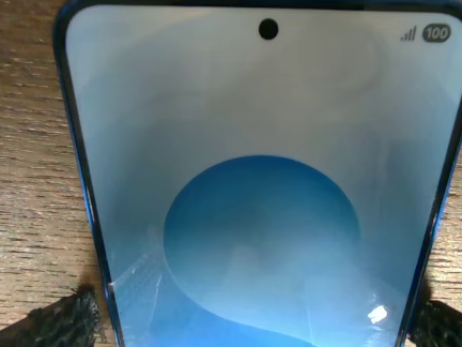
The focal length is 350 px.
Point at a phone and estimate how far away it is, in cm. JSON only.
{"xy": [268, 114], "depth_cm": 7.1}
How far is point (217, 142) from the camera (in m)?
0.07
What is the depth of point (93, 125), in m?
0.07
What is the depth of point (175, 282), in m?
0.09
